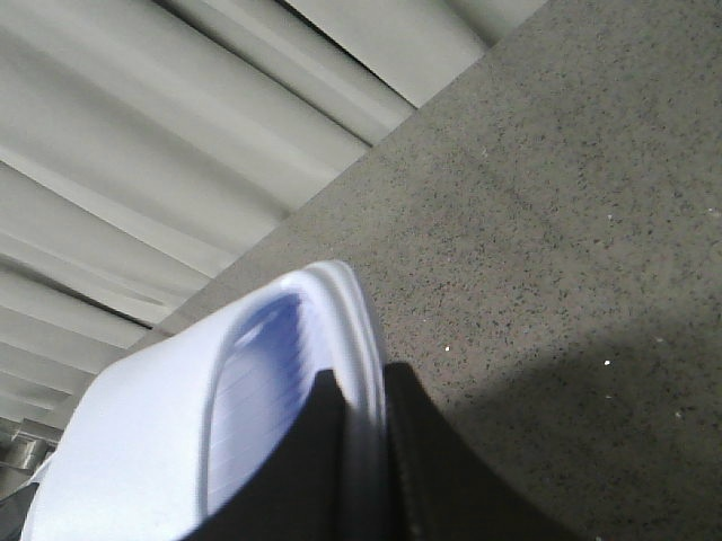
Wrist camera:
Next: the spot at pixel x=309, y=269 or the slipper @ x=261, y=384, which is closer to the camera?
spot at pixel x=309, y=269

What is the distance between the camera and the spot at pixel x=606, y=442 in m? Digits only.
0.271

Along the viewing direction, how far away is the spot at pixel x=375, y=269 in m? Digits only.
0.512

